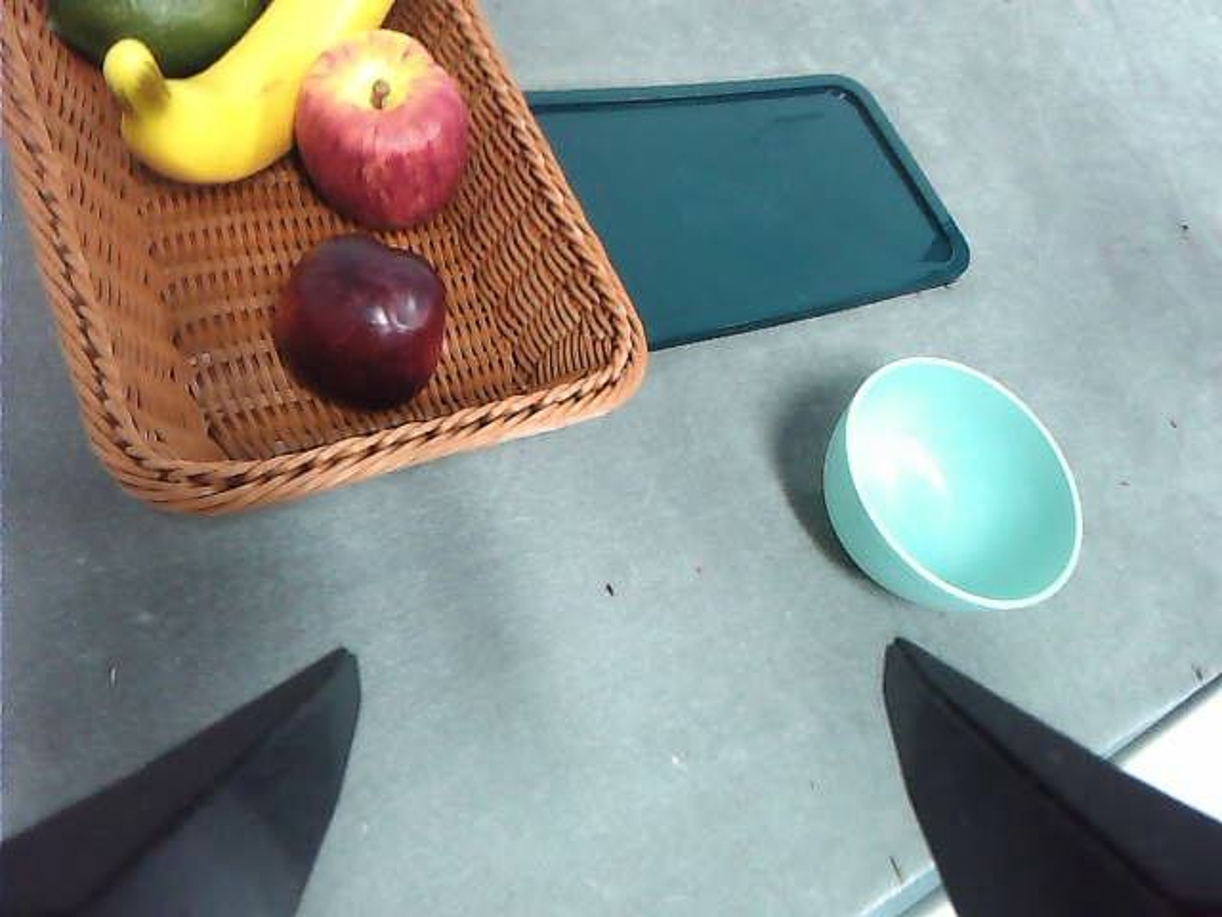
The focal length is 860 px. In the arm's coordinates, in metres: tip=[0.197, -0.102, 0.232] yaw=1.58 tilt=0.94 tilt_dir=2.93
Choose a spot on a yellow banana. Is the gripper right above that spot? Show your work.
Yellow banana: pixel (239, 98)
Going straight down, the gripper lands at: (452, 861)
Gap right in the picture ≈ -0.119 m
Gap up in the picture ≈ 0.258 m
Picture right, in the arm's axes = (cos(yaw), sin(yaw)) = (cos(1.58), sin(1.58)) = (-0.009, 1.000)
Picture up, in the arm's axes = (-sin(yaw), cos(yaw)) = (-1.000, -0.009)
Move = gap right × picture right + gap up × picture up = -0.119 × (-0.009, 1.000) + 0.258 × (-1.000, -0.009) = (-0.257, -0.121) m
Target = tip + move = (0.197, -0.102) + (-0.257, -0.121) = (-0.060, -0.223) m
Distance to move = √((-0.257)² + (-0.121)²) = 0.284 m
Lined up (within 0.02 m)? 0.284 ≥ 0.02, so no
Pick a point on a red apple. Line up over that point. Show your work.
Red apple: pixel (384, 128)
Going straight down, the gripper lands at: (452, 861)
Gap right in the picture ≈ -0.063 m
Gap up in the picture ≈ 0.248 m
Picture right, in the arm's axes = (cos(yaw), sin(yaw)) = (cos(1.58), sin(1.58)) = (-0.009, 1.000)
Picture up, in the arm's axes = (-sin(yaw), cos(yaw)) = (-1.000, -0.009)
Move = gap right × picture right + gap up × picture up = -0.063 × (-0.009, 1.000) + 0.248 × (-1.000, -0.009) = (-0.247, -0.065) m
Target = tip + move = (0.197, -0.102) + (-0.247, -0.065) = (-0.050, -0.167) m
Distance to move = √((-0.247)² + (-0.065)²) = 0.255 m
Lined up before the move (within 0.02 m)? 0.255 ≥ 0.02, so no
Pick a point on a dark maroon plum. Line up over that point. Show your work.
Dark maroon plum: pixel (359, 318)
Going straight down, the gripper lands at: (452, 861)
Gap right in the picture ≈ -0.059 m
Gap up in the picture ≈ 0.165 m
Picture right, in the arm's axes = (cos(yaw), sin(yaw)) = (cos(1.58), sin(1.58)) = (-0.009, 1.000)
Picture up, in the arm's axes = (-sin(yaw), cos(yaw)) = (-1.000, -0.009)
Move = gap right × picture right + gap up × picture up = -0.059 × (-0.009, 1.000) + 0.165 × (-1.000, -0.009) = (-0.164, -0.060) m
Target = tip + move = (0.197, -0.102) + (-0.164, -0.060) = (0.033, -0.162) m
Distance to move = √((-0.164)² + (-0.060)²) = 0.175 m
Lined up before the move (within 0.02 m)? 0.175 ≥ 0.02, so no
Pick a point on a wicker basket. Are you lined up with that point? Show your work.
Wicker basket: pixel (556, 268)
Going straight down, the gripper lands at: (452, 861)
Gap right in the picture ≈ 0.013 m
Gap up in the picture ≈ 0.223 m
Picture right, in the arm's axes = (cos(yaw), sin(yaw)) = (cos(1.58), sin(1.58)) = (-0.009, 1.000)
Picture up, in the arm's axes = (-sin(yaw), cos(yaw)) = (-1.000, -0.009)
Move = gap right × picture right + gap up × picture up = 0.013 × (-0.009, 1.000) + 0.223 × (-1.000, -0.009) = (-0.223, 0.011) m
Target = tip + move = (0.197, -0.102) + (-0.223, 0.011) = (-0.026, -0.091) m
Distance to move = √((-0.223)² + 0.011²) = 0.223 m
Lined up (within 0.02 m)? 0.223 ≥ 0.02, so no
